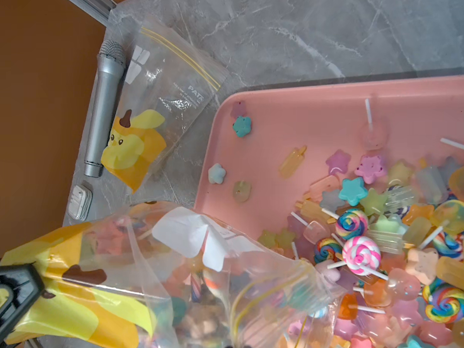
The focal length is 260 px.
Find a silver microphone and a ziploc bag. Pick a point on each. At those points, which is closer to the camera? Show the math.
Silver microphone: pixel (111, 60), depth ≈ 46.8 cm
Ziploc bag: pixel (175, 78), depth ≈ 35.7 cm
Depths: 35.7 < 46.8
Closer: ziploc bag
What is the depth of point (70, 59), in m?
0.569
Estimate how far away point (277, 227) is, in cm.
27.5
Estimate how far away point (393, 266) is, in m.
0.201
